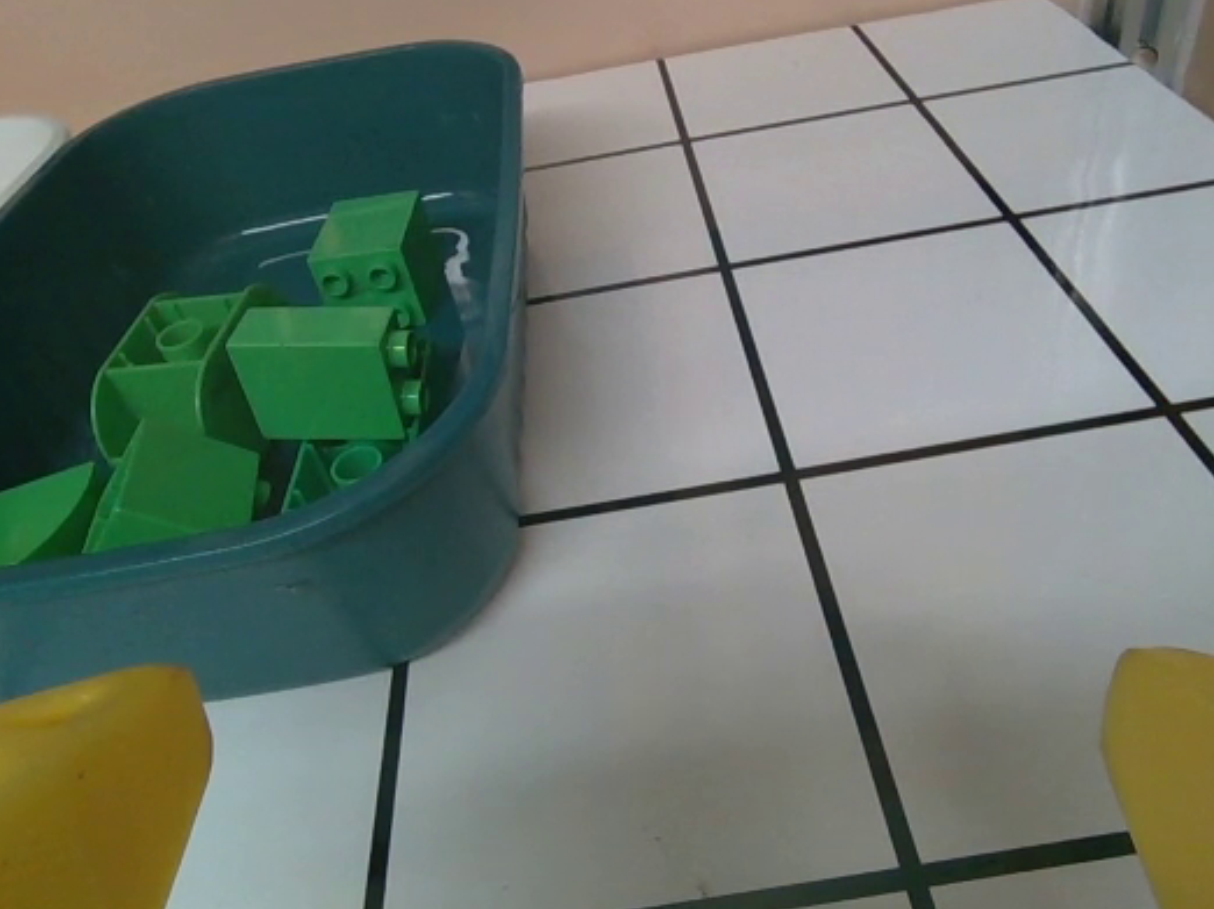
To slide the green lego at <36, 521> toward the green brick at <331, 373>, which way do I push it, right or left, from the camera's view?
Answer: right
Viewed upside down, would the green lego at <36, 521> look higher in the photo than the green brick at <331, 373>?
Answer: yes
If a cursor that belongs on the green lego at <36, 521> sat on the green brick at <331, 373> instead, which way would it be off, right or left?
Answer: right
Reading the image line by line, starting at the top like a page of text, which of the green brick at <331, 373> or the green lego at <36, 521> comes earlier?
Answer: the green brick
